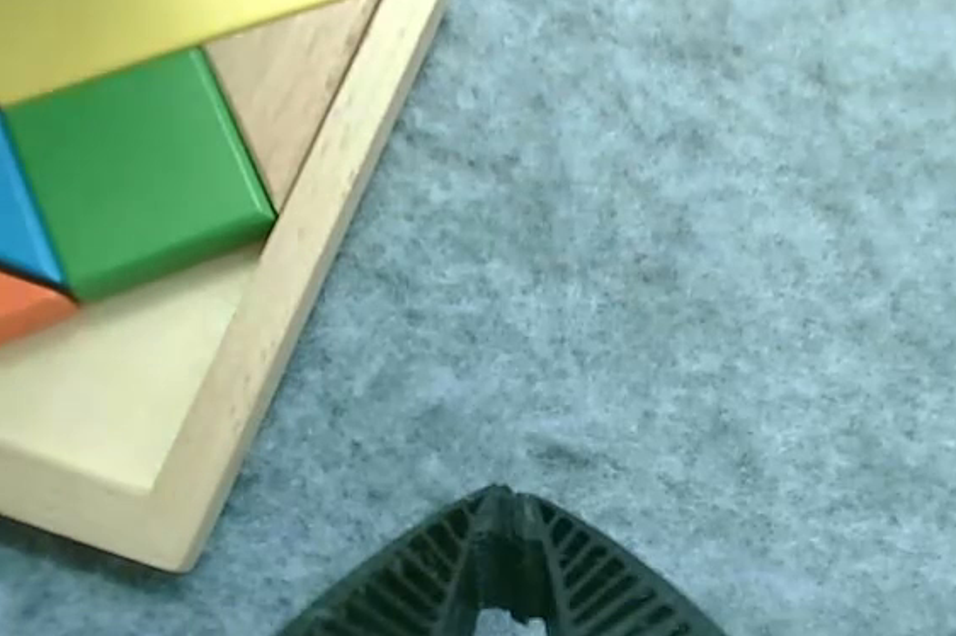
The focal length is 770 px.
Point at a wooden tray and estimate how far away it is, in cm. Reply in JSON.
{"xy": [131, 405], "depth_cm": 13.2}
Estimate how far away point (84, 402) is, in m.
0.131
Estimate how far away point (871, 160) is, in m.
0.165
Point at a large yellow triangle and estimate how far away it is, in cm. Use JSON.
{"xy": [79, 16], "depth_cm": 13.6}
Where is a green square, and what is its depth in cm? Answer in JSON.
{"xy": [136, 164], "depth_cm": 13.2}
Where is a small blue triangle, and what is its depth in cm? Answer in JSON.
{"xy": [26, 252], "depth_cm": 12.7}
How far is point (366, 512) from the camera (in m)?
0.137
